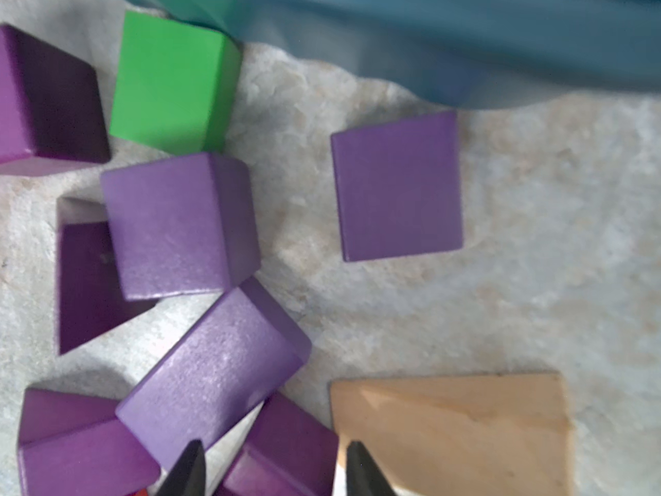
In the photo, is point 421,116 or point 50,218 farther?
point 50,218

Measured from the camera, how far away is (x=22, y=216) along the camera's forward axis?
4.14 inches

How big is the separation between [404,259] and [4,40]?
0.360ft

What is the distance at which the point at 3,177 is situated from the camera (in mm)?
105

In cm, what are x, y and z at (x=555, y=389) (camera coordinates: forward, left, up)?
(10.0, -5.9, -3.5)

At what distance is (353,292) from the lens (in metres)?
0.099

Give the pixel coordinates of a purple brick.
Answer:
(271, 493)

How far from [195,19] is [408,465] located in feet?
0.412

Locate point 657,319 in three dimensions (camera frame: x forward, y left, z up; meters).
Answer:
(0.097, -0.079, -0.017)

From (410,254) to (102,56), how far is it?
101mm

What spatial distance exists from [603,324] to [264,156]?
96mm

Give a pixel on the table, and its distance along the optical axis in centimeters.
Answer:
(612,274), 9.6 centimeters

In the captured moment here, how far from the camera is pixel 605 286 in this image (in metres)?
0.096

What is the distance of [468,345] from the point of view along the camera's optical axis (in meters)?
0.099

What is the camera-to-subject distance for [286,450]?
0.089m

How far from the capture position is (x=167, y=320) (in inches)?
4.14

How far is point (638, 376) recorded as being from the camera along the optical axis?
0.325 ft

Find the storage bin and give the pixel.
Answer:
[507, 34]
